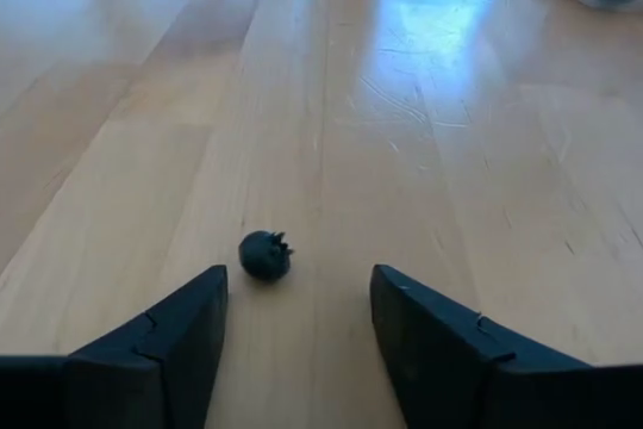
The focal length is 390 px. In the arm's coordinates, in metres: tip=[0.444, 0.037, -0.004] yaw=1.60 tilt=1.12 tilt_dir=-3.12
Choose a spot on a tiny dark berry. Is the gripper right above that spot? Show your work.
Tiny dark berry: at (266, 255)
Going straight down, the gripper lands at: (302, 286)
Gap right in the picture ≈ -0.010 m
Gap up in the picture ≈ 0.004 m
Picture right, in the arm's axes = (cos(yaw), sin(yaw)) = (cos(1.60), sin(1.60)) = (-0.029, 1.000)
Picture up, in the arm's axes = (-sin(yaw), cos(yaw)) = (-1.000, -0.029)
Move = gap right × picture right + gap up × picture up = -0.010 × (-0.029, 1.000) + 0.004 × (-1.000, -0.029) = (-0.004, -0.010) m
New position = tip + move = (0.444, 0.037) + (-0.004, -0.010) = (0.440, 0.027) m
Distance to move = √((-0.004)² + (-0.010)²) = 0.011 m
Lined up (within 0.02 m)? 0.011 < 0.02, so yes
